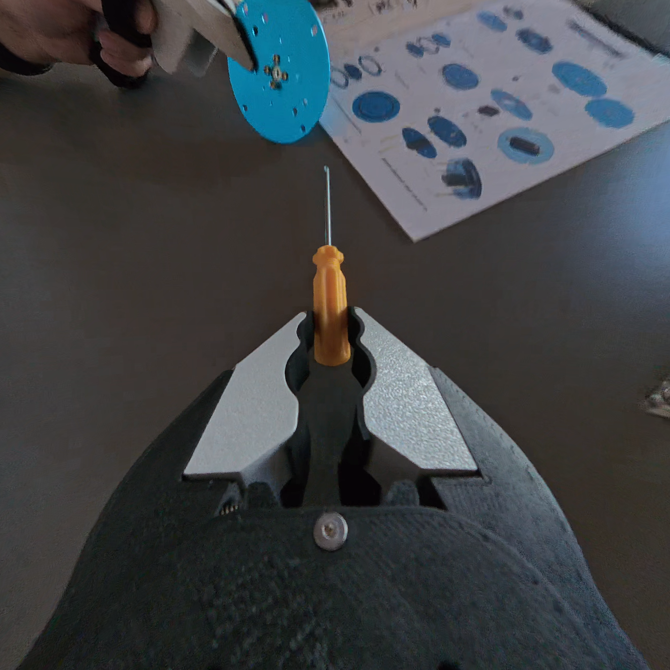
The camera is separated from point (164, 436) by seven centimetres.
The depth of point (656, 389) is fifteen centimetres.
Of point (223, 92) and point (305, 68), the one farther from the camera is point (223, 92).
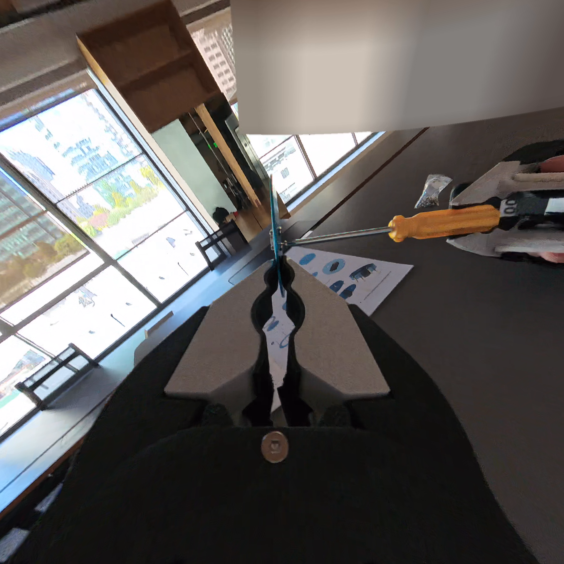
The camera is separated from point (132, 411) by six centimetres.
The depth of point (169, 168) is two hundred sixty-eight centimetres.
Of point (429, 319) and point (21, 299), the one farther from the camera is point (21, 299).
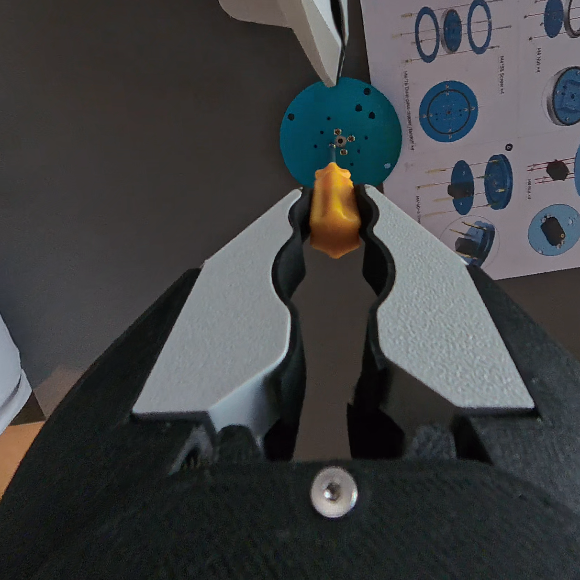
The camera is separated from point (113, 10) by twenty-two centimetres.
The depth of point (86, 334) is thirty-three centimetres.
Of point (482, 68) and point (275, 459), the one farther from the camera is point (275, 459).
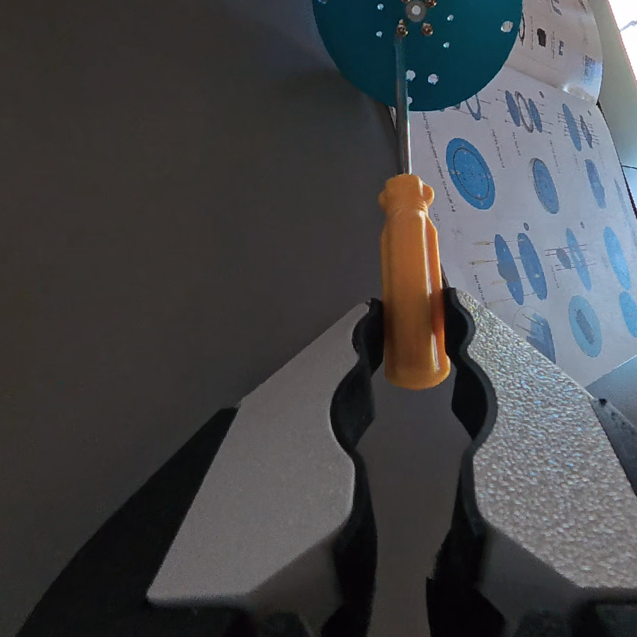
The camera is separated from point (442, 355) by thirteen centimetres.
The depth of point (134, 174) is sixteen centimetres.
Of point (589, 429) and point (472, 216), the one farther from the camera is point (472, 216).
